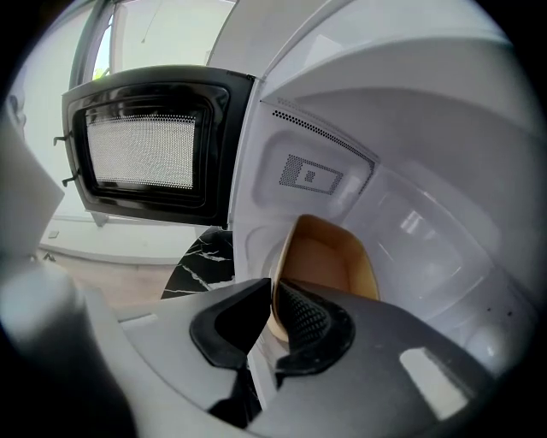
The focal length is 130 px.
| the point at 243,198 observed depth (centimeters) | 20.6 |
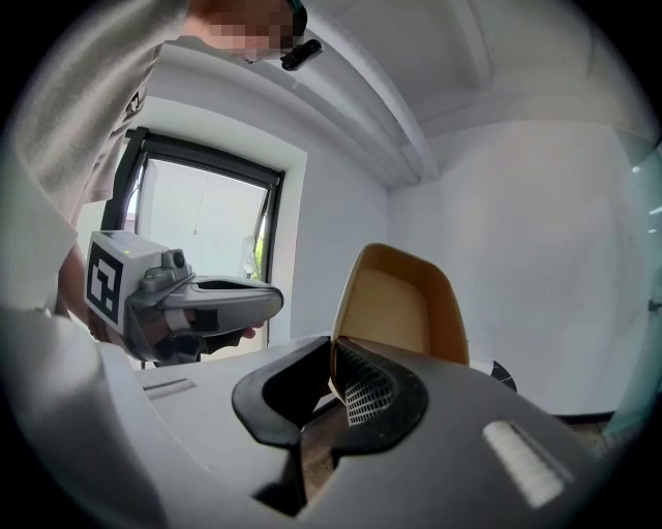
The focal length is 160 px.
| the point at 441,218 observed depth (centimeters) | 100.4 |
